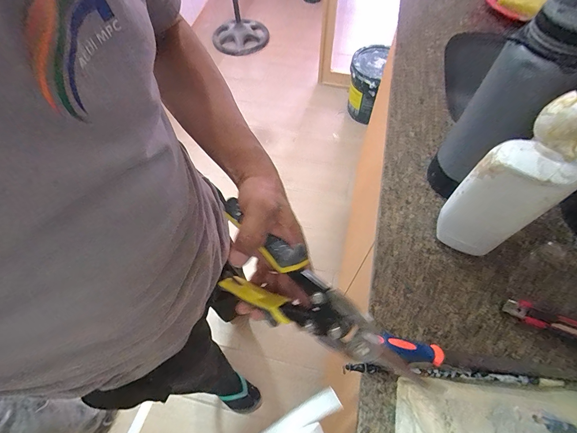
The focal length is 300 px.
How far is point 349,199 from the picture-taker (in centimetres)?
174.7

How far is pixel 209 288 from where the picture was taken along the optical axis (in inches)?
16.48

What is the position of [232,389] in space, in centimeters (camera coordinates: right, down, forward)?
(-20.9, 64.9, 113.1)

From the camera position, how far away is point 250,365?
119.4cm

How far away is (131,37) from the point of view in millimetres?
198

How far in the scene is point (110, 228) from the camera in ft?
0.747

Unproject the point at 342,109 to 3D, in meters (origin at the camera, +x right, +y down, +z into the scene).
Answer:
(0.336, -0.662, 1.861)

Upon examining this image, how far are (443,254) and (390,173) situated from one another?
0.531 feet

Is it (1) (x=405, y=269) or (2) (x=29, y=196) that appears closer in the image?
(2) (x=29, y=196)

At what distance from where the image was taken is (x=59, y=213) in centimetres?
19.2

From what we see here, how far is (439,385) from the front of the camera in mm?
361

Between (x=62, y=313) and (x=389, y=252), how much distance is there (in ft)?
1.310

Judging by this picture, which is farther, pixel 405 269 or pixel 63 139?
pixel 405 269

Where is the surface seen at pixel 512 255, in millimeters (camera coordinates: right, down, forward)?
(342, 59, 458)

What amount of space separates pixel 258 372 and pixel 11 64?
4.088 feet

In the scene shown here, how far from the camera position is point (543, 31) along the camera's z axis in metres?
0.273

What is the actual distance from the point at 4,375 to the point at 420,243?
1.615 ft

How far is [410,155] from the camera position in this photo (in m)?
0.549

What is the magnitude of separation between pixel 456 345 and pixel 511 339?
0.238 ft

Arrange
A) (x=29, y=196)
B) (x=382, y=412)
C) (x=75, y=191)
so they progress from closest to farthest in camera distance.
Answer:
(x=29, y=196)
(x=75, y=191)
(x=382, y=412)

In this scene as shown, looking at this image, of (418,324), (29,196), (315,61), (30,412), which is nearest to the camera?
(29,196)

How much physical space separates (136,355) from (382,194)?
0.425m

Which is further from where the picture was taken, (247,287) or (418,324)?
(418,324)
